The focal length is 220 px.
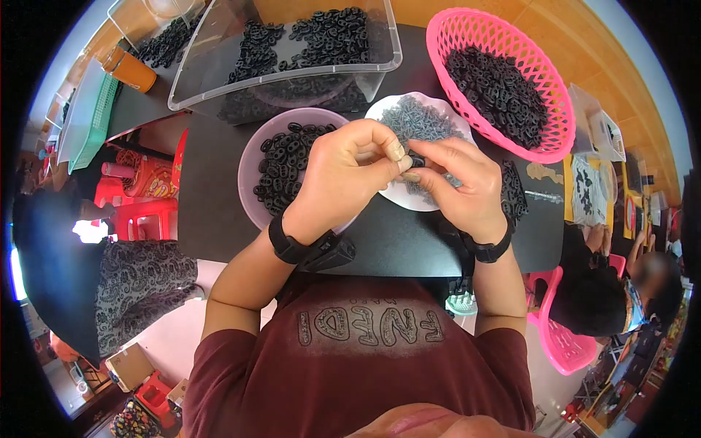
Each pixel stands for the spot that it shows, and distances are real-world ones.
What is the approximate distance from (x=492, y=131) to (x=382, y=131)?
0.155m

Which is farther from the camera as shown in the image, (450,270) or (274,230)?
(450,270)

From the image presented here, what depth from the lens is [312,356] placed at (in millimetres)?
193

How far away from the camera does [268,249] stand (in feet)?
0.735

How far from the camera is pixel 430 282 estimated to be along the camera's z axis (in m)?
0.451

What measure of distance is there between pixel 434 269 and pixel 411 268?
0.125 ft

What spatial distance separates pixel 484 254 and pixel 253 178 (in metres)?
0.326

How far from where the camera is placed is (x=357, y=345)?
0.718ft

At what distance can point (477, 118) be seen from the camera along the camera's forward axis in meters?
0.218

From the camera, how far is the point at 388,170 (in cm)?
19.8

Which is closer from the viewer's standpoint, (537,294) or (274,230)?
(274,230)

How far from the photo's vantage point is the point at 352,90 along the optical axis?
11.03 inches

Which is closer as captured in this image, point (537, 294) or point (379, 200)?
point (379, 200)

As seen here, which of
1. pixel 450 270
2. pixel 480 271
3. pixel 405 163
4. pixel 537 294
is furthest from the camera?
pixel 537 294

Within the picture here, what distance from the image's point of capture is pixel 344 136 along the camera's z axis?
6.91 inches

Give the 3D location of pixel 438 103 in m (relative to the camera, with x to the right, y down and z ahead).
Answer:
(0.130, -0.190, 0.296)

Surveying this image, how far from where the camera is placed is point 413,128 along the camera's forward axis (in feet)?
0.992

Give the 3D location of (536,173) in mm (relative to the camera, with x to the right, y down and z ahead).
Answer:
(345, -97, 314)

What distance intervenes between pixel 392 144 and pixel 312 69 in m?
0.112

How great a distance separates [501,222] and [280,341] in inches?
10.70

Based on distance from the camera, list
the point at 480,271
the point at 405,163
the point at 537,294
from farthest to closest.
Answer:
1. the point at 537,294
2. the point at 480,271
3. the point at 405,163

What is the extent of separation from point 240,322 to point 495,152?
0.475 metres

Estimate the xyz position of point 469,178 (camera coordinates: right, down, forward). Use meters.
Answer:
(0.103, -0.042, 0.181)
